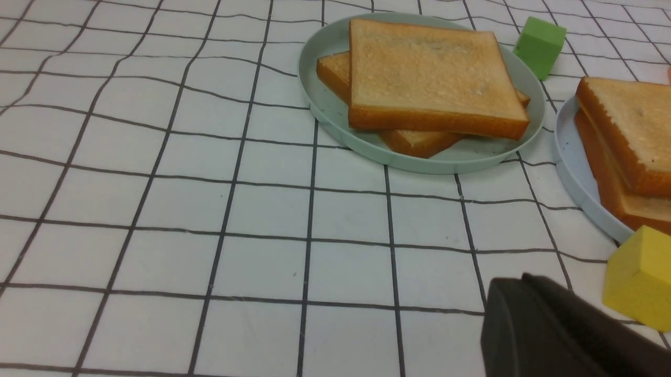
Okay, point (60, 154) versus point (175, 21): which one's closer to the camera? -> point (60, 154)
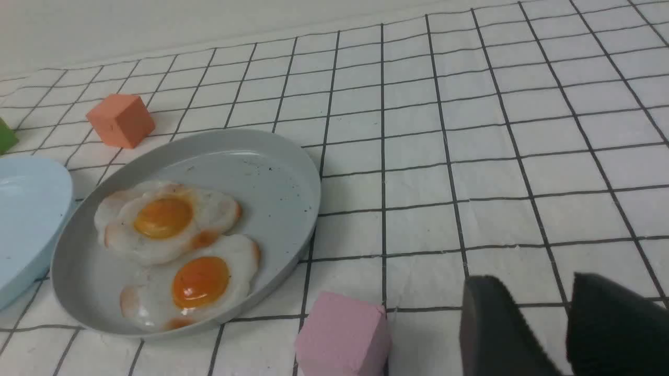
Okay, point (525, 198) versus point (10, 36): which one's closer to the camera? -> point (525, 198)
